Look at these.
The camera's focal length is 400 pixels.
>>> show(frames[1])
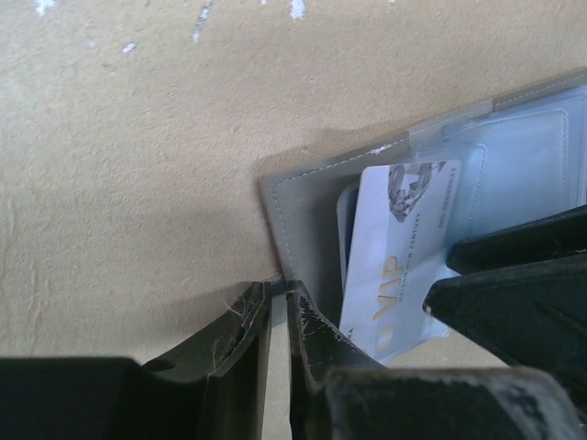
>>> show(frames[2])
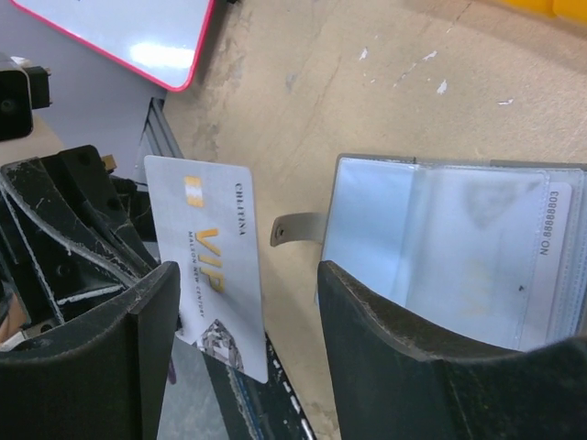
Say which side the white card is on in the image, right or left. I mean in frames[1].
right

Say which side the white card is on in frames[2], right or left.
left

